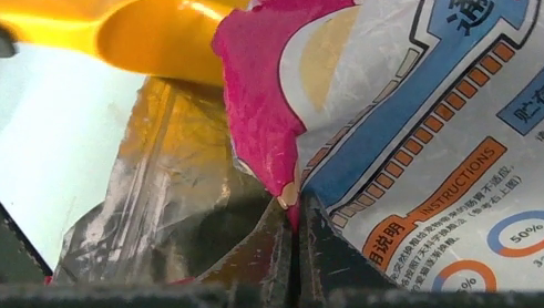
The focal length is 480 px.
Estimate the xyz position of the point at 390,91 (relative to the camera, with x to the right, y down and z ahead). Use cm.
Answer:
(3.0, -1.6, 12.0)

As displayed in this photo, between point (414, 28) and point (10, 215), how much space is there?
50.3 centimetres

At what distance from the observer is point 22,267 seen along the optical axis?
1.636 feet

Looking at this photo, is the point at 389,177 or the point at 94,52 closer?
the point at 389,177

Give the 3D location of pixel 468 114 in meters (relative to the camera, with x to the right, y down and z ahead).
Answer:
(0.052, -0.010, 0.124)

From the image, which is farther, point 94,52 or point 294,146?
point 94,52

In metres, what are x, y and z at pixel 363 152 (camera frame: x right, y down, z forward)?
(0.025, 0.000, 0.125)

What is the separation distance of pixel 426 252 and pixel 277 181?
51mm

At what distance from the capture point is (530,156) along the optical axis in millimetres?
128

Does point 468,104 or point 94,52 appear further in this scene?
point 94,52

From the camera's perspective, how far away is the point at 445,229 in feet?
0.445

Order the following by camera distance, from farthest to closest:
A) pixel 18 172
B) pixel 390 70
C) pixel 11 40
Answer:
pixel 18 172 → pixel 11 40 → pixel 390 70

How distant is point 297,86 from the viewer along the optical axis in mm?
119

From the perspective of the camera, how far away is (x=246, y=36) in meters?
0.127

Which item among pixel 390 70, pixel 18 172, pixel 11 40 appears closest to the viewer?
pixel 390 70

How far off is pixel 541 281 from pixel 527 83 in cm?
5.9

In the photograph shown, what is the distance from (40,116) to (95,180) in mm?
93

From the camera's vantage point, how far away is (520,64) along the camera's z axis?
0.119 metres

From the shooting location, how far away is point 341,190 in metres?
0.130

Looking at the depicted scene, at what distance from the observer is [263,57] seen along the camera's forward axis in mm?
124

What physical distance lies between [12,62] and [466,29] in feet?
1.660

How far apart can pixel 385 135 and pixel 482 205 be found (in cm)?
3.8

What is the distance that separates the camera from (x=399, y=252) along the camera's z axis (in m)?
0.136
